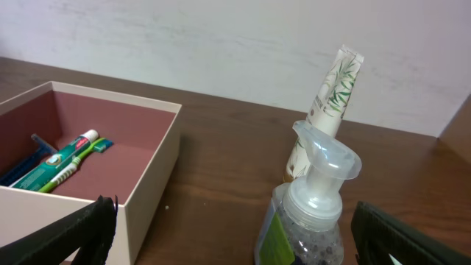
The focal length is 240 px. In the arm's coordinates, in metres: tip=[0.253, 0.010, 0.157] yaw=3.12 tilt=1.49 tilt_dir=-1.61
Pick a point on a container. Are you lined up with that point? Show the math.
Container: pixel (151, 187)
Going straight down, the gripper lands: below the image
Offset right in the image ≈ -0.072 m
Offset up in the image ≈ 0.117 m
Image right, in the arm's axes = (cos(yaw), sin(yaw)) = (cos(3.12), sin(3.12)) = (-1.000, 0.022)
Image up, in the arm's axes = (-sin(yaw), cos(yaw)) = (-0.022, -1.000)
Move = offset right · image right + offset up · image up = -0.072 · (-1.000, 0.022) + 0.117 · (-0.022, -1.000) = (0.069, -0.119) m
Goal = tip + move = (0.253, 0.010) + (0.069, -0.119) = (0.322, -0.109) m
Length of the move = √(0.069² + (-0.119)²) = 0.138 m
Lined up (within 0.02 m)? 0.138 ≥ 0.02, so no
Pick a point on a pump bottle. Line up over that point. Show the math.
Pump bottle: pixel (315, 210)
Going straight down, the gripper lands: below the image
Offset right in the image ≈ 0.060 m
Offset up in the image ≈ 0.047 m
Image right, in the arm's axes = (cos(yaw), sin(yaw)) = (cos(3.12), sin(3.12)) = (-1.000, 0.022)
Image up, in the arm's axes = (-sin(yaw), cos(yaw)) = (-0.022, -1.000)
Move = offset right · image right + offset up · image up = 0.060 · (-1.000, 0.022) + 0.047 · (-0.022, -1.000) = (-0.061, -0.046) m
Goal = tip + move = (0.253, 0.010) + (-0.061, -0.046) = (0.192, -0.036) m
Length of the move = √((-0.061)² + (-0.046)²) = 0.076 m
Lined up before the move (within 0.02 m)? 0.076 ≥ 0.02, so no
